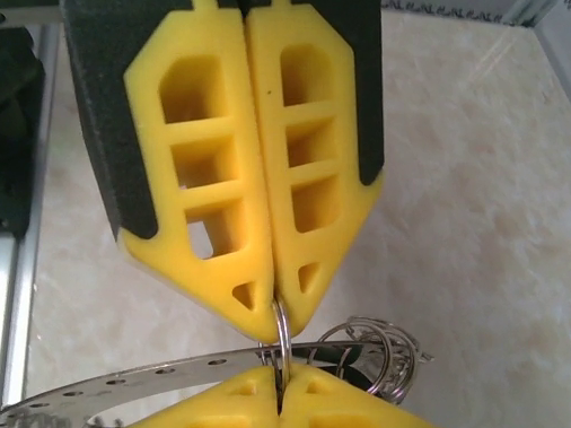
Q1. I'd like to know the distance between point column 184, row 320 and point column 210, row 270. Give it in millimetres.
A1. 326 mm.

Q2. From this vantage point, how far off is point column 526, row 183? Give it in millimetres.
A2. 570 mm.

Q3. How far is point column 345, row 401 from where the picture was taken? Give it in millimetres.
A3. 73 mm.

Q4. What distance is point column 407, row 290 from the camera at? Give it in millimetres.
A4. 456 mm.

